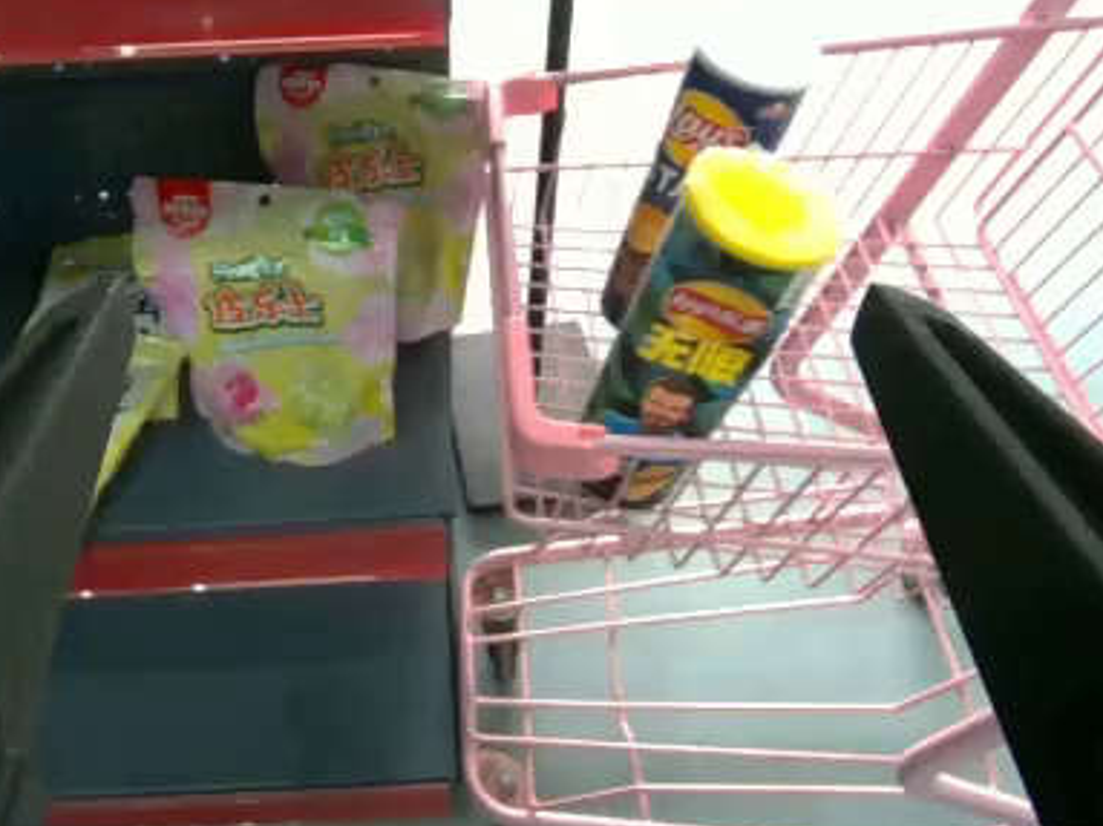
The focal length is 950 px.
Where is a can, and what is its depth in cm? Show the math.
Pixel: (750, 243)
Endpoints: (645, 274), (780, 333)
Span in the image = √((780 − 645)² + (333 − 274)²) = 147 px
Actual span ≈ 6.4 cm
Depth = focal length × actual span ÷ span in the image = 950 × 6.4 ÷ 147 = 41.4 cm
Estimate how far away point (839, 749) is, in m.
1.024
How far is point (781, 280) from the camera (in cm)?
39.1
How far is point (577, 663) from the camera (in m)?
1.086
